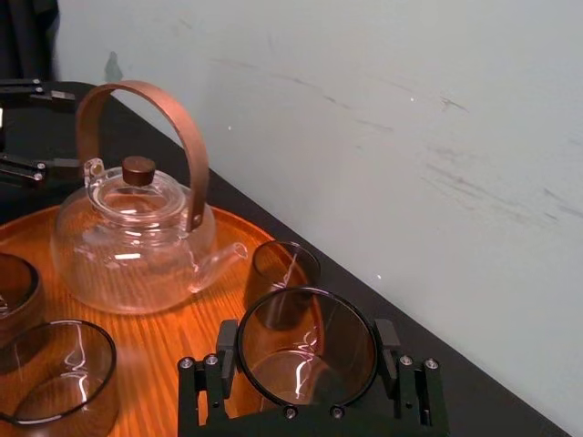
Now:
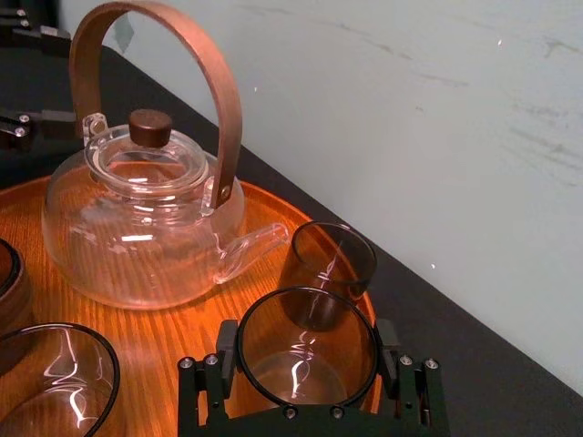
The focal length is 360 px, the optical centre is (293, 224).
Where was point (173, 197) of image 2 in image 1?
[157, 224]
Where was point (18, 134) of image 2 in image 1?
[37, 178]
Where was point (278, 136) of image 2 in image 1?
[249, 167]
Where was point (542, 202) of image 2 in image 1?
[453, 221]
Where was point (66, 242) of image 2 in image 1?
[70, 260]
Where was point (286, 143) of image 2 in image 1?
[256, 173]
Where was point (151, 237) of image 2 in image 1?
[139, 255]
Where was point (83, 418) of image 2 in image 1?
[86, 397]
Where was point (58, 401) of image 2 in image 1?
[66, 384]
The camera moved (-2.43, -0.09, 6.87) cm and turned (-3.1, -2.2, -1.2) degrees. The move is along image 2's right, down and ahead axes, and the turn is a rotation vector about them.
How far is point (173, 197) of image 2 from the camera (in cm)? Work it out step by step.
Match in image 1: (157, 224)
Lens distortion: small
Corrected for the turn = (157, 224) rotated by (3.1, 2.2, 1.2) degrees = (173, 202)
Parallax in y = 202 − 197 = 5 px, too small to triangulate
Depth ≈ 22.9 cm
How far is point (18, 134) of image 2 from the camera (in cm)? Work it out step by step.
Match in image 1: (37, 178)
Lens distortion: small
Corrected for the turn = (37, 178) rotated by (3.1, 2.2, 1.2) degrees = (56, 154)
Parallax in x = 56 − 18 = 38 px
Pixels from centre = 56 − 293 = -237 px
Depth = (focal length × move right − pixels from centre × move ahead) / parallax = (360 × (-2.43) − (-237) × 6.87) / 38 = (-874.8 − (-1628.19)) / 38 = 753.39 / 38 = 19.8 cm
